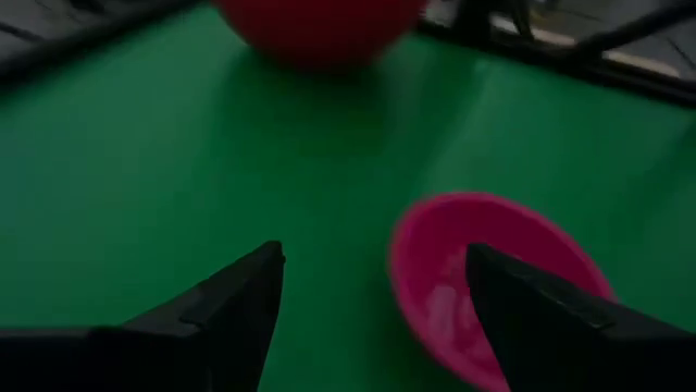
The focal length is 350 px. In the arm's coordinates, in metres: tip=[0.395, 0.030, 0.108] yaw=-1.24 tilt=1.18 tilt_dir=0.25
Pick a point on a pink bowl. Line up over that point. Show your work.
Pink bowl: pixel (455, 219)
Going straight down, the gripper lands at: (333, 389)
Gap right in the image ≈ 0.070 m
Gap up in the image ≈ 0.093 m
Image right, in the arm's axes = (cos(yaw), sin(yaw)) = (cos(-1.24), sin(-1.24)) = (0.325, -0.946)
Image up, in the arm's axes = (-sin(yaw), cos(yaw)) = (0.946, 0.325)
Move = gap right · image right + gap up · image up = 0.070 · (0.325, -0.946) + 0.093 · (0.946, 0.325) = (0.111, -0.036) m
Goal = tip + move = (0.395, 0.030) + (0.111, -0.036) = (0.506, -0.006) m
Distance to move = √(0.111² + (-0.036)²) = 0.117 m
Lined up before the move (within 0.02 m)? 0.117 ≥ 0.02, so no
